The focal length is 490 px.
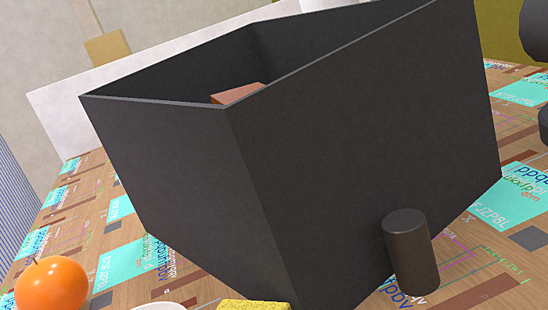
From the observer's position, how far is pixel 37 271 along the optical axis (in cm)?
56.3

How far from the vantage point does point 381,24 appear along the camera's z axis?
586 mm

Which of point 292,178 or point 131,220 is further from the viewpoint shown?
point 131,220

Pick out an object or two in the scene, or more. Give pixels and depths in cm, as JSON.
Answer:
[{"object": "cylinder", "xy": [411, 252], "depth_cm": 40.9}]

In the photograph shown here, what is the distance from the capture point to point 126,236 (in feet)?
2.466

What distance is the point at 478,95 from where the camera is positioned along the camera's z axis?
1.679ft

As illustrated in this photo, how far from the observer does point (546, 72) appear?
31.36 inches

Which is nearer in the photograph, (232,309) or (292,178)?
(292,178)

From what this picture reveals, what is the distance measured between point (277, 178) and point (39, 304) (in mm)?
350

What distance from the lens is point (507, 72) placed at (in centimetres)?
85.3

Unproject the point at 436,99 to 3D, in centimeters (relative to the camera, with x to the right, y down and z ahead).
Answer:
(15.7, -5.3, 47.3)

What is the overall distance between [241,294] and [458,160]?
0.267m

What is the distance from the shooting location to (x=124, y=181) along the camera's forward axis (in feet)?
2.278

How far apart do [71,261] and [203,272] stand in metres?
0.158

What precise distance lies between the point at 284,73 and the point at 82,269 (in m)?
0.414

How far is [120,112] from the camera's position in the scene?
21.36 inches

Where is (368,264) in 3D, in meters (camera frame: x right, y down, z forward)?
(0.086, 0.100, 0.445)
